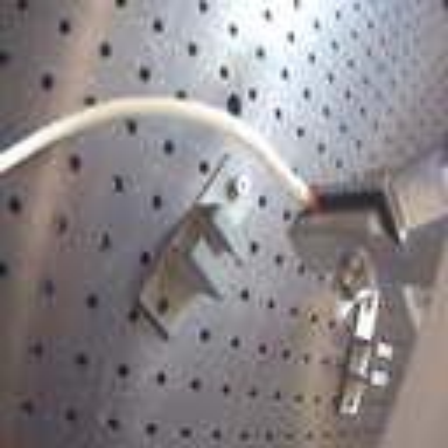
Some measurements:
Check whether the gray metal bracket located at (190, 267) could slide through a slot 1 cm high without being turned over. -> no
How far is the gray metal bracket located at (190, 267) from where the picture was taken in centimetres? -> 20 cm
